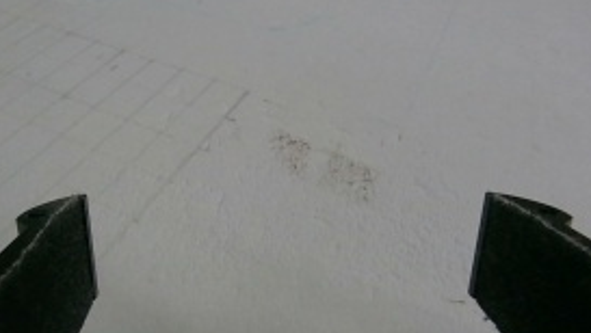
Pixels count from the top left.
1. Between pixel 273,120 and pixel 53,321, what's the distance in millimetres? Roughly is fine.
159 mm
2. Between pixel 280,292 and pixel 178,98, what's the distance in millimetres? Roughly is fine.
117 mm
3. Between pixel 85,171 and pixel 135,325, what's the distance in millimetres? Roughly is fine.
76 mm
